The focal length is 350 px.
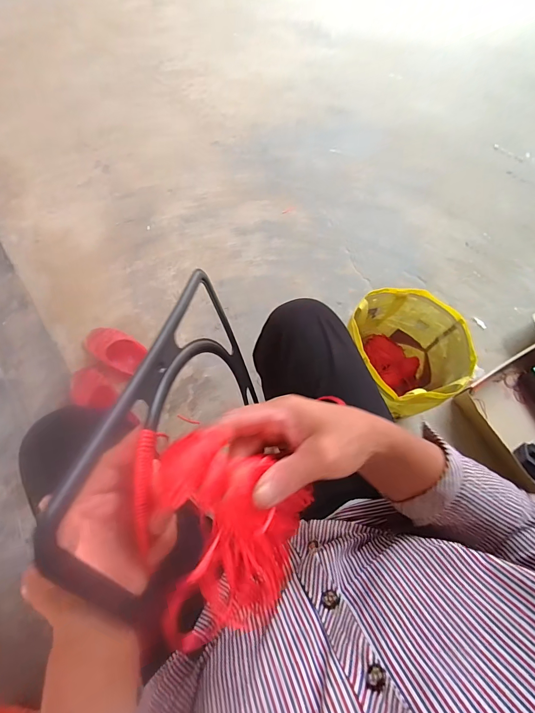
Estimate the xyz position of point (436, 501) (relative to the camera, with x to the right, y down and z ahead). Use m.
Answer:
(0.155, 0.133, 0.321)

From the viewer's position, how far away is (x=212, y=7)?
1509 millimetres

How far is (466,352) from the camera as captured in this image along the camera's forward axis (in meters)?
0.681

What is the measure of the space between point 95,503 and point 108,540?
0.032 meters

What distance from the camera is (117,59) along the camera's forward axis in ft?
4.593

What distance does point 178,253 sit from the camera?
1.012 metres

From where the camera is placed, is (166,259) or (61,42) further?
(61,42)

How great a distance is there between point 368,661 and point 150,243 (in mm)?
1036

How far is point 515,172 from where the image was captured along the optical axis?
113.8 centimetres

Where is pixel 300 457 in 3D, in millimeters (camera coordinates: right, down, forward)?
(24, 74, 256)

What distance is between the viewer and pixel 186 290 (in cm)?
36.7

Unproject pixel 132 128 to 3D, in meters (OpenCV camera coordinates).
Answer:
(-0.466, -0.784, 1.207)

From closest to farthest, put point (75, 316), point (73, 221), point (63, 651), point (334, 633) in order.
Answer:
point (63, 651) < point (334, 633) < point (75, 316) < point (73, 221)

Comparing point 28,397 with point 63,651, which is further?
point 28,397

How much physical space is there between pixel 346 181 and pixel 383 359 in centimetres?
63.0

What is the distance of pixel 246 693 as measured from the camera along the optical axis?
274 mm

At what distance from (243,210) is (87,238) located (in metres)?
0.477

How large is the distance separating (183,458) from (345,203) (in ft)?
3.722

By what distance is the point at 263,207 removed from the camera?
110.1cm

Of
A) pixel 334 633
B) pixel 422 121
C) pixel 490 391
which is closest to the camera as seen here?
pixel 334 633

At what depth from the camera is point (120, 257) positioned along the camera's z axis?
1.010 metres

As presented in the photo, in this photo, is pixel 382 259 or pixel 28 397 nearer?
pixel 28 397

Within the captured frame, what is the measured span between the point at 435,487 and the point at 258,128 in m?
1.293
